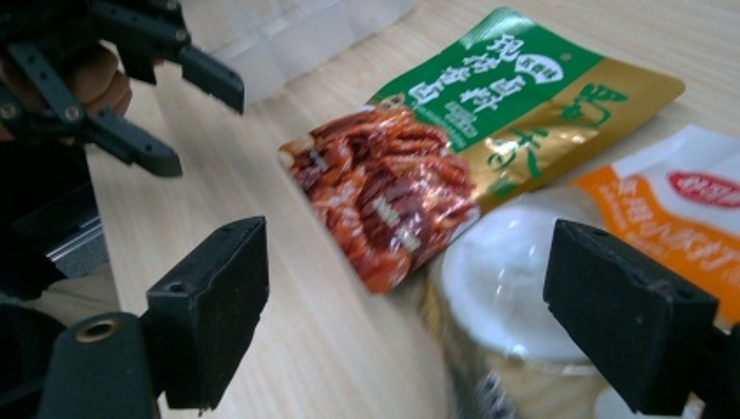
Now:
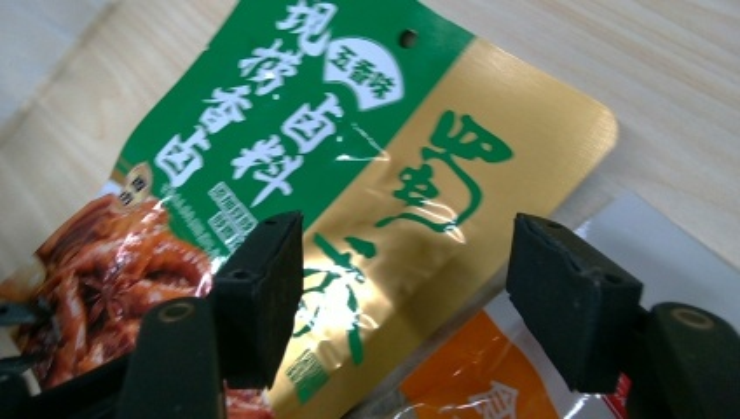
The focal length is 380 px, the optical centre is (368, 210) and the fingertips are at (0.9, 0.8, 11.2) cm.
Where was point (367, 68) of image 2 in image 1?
[541, 67]
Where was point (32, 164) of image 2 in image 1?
[309, 96]
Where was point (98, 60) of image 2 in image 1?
[362, 55]
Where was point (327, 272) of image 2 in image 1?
[517, 142]
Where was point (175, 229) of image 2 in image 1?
[420, 119]
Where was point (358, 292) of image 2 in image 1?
[536, 151]
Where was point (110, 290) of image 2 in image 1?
[373, 143]
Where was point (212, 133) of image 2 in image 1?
[445, 84]
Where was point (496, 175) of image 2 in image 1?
[618, 106]
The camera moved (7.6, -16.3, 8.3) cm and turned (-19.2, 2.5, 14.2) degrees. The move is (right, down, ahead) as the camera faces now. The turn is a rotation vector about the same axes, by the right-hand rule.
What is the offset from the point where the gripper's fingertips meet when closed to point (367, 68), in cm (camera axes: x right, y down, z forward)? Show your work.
Same point in image 1: (541, 67)
Lens distortion: small
Corrected for the turn = (541, 67) rotated by (19.2, -2.5, -14.2) degrees = (493, -150)
Shift in y = -150 − 68 = -218 px
Pixels from centre = -150 − 210 = -360 px
Depth = (focal length × move down − pixels from centre × move ahead) / shift = (380 × (-16.3) − (-360) × 8.3) / (-218) = (-6194 − (-2988)) / (-218) = -3206 / (-218) = 14.7 cm
Right of the camera = (x − centre x) × depth / focal length = (367 − 368) × 14.7 / 380 = 0.0 cm
Down from the camera = (y − centre y) × depth / focal length = (68 − 210) × 14.7 / 380 = -5.5 cm
Offset = (right, down, depth) − fingertips = (0.0, -5.5, 14.7) − (0.9, 0.8, 11.2) = (-0.9, -6.3, 3.5) cm
If I closed now, would that point be between the fingertips? no
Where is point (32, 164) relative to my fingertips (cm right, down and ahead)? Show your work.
Same point in image 1: (309, 96)
Lens distortion: small
Corrected for the turn = (309, 96) rotated by (19.2, -2.5, -14.2) degrees = (231, -40)
Shift in y = -40 − 164 = -204 px
Pixels from centre = -40 − 210 = -250 px
Depth = (focal length × move down − pixels from centre × move ahead) / shift = (380 × (-16.3) − (-250) × 8.3) / (-204) = (-6194 − (-2075)) / (-204) = -4119 / (-204) = 20.2 cm
Right of the camera ≈ -18.1 cm
Down from the camera ≈ -2.4 cm
Offset = (right, down, depth) − fingertips = (-18.1, -2.4, 20.2) − (0.9, 0.8, 11.2) = (-19.0, -3.2, 9.0) cm
If I closed now, would that point be between the fingertips? no
